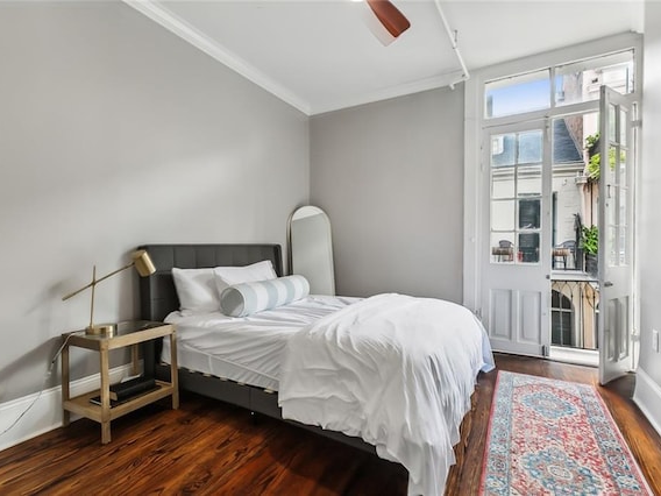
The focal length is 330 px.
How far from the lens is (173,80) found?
9.19 ft

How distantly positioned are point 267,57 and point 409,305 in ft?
9.01

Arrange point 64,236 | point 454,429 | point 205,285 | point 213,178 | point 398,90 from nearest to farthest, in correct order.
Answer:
point 454,429
point 64,236
point 205,285
point 213,178
point 398,90

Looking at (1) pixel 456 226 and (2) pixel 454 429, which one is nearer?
(2) pixel 454 429

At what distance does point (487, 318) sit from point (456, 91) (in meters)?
2.48

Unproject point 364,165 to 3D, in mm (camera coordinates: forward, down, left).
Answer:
(4117, -1029, -435)

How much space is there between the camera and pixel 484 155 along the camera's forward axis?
3.48 meters

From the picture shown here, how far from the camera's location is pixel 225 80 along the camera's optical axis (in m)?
3.25

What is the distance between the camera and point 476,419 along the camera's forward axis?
2120mm

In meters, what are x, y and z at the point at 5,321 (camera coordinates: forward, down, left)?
(1.91, 0.42, 1.83)

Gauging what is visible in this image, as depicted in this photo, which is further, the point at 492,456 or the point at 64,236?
the point at 64,236

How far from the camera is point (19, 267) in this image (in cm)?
196

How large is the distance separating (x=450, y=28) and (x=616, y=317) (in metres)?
2.84

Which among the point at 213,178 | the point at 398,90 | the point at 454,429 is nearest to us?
the point at 454,429

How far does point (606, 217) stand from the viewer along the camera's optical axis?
2.64 meters

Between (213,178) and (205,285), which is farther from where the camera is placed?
(213,178)

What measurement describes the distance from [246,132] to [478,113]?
8.17ft

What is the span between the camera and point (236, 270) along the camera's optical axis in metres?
2.93

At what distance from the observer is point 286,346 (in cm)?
190

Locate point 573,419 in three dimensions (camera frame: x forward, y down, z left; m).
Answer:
(2.09, 1.11, -1.58)

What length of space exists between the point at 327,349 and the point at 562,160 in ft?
15.8

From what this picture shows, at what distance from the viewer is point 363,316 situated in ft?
6.91

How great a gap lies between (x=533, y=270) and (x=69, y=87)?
4078 mm
